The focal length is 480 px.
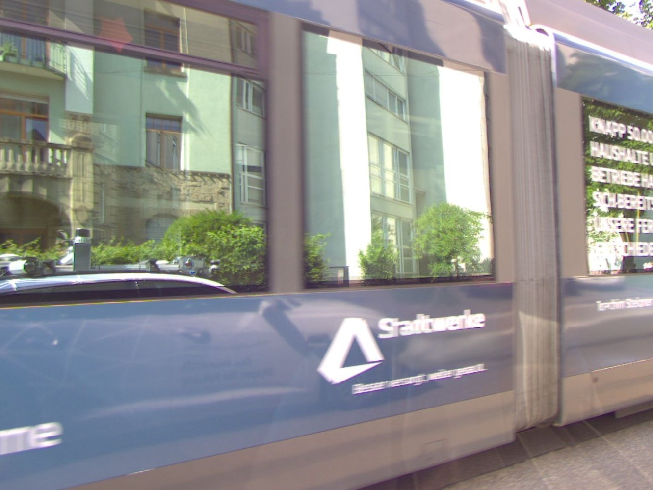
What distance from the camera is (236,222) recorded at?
473cm

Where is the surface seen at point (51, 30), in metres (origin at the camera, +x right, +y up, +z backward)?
(-1.03, 0.77, -1.75)

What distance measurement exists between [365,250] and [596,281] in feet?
6.67

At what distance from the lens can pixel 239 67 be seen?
2197 mm

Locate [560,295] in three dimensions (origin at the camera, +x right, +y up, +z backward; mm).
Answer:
(1632, -337, -3462)

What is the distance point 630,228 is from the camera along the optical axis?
149 inches

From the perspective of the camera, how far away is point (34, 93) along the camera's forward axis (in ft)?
11.9

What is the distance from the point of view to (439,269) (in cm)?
304

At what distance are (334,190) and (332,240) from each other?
249mm

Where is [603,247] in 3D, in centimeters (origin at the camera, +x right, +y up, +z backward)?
(203, -2, -365)

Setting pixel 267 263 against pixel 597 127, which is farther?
pixel 267 263

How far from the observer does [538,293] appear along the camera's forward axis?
3.30 m

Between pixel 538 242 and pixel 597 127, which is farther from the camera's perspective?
pixel 597 127

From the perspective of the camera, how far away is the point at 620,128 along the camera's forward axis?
3857 millimetres

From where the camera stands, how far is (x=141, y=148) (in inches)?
168

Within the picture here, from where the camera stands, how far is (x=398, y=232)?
2.96 meters

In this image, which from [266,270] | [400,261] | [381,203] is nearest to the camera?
[400,261]

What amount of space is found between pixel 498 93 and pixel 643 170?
66.4 inches

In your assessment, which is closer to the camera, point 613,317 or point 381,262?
point 381,262

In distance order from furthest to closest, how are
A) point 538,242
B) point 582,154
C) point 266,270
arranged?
point 266,270 → point 582,154 → point 538,242

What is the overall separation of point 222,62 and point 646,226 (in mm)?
3584

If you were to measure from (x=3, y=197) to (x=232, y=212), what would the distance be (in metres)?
2.89

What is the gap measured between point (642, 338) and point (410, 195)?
2471 mm
